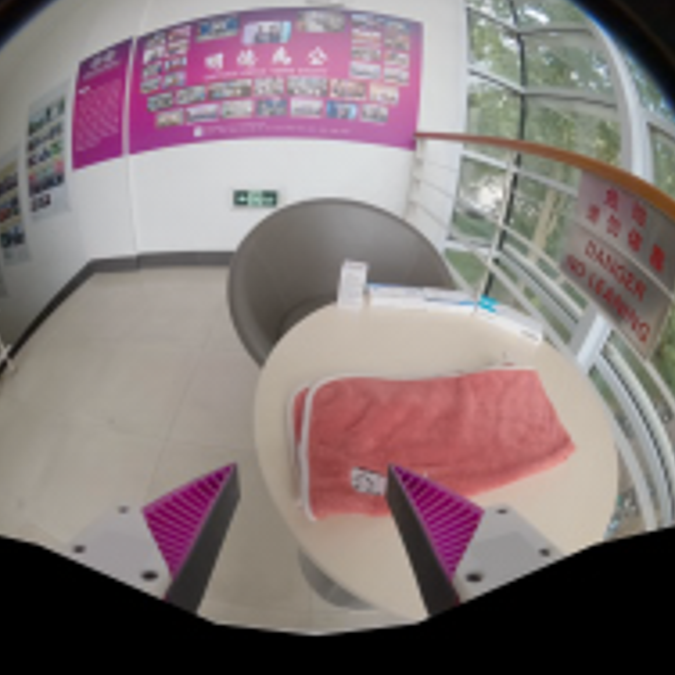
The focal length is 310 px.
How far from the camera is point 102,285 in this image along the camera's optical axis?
208.0 cm

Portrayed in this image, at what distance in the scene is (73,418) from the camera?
3.440ft

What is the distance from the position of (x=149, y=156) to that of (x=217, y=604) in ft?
9.05

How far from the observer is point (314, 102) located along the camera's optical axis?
67.41 inches

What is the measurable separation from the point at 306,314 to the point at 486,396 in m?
0.78

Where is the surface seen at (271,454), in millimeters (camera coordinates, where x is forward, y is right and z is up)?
(309, -69, -122)

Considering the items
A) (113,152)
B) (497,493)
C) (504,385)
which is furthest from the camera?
(113,152)

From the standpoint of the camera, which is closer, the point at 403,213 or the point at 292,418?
the point at 292,418

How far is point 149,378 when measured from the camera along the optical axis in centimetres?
133.5

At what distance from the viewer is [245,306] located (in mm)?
918

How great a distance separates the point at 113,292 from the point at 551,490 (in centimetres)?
269.9

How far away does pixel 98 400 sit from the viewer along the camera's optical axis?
1.17 metres

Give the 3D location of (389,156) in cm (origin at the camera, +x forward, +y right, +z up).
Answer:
(198.0, 39.4, 131.0)

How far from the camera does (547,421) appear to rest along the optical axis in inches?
13.48

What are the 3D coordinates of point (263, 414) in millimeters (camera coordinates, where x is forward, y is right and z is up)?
(353, -85, -90)

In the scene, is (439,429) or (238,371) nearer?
(439,429)

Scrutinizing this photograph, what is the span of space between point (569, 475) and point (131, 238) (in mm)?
2979

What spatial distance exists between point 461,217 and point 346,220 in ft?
5.48

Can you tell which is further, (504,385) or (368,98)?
(368,98)

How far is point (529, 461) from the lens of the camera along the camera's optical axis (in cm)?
29.4

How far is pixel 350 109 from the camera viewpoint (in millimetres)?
1755

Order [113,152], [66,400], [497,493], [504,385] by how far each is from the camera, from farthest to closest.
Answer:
[113,152] > [66,400] > [504,385] > [497,493]

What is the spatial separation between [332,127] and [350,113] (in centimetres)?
17.2
